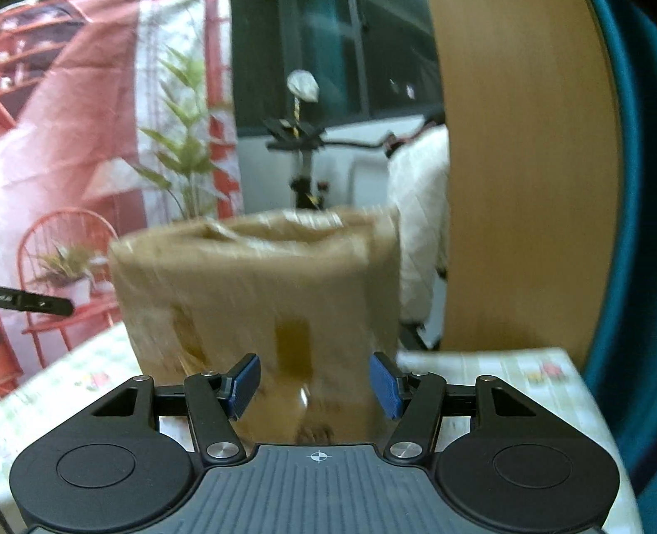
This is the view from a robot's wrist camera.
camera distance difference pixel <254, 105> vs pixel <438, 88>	18.4in
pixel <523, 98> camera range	14.0in
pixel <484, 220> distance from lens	18.7in
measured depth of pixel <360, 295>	7.8in
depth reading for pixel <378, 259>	8.3in
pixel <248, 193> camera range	61.5in
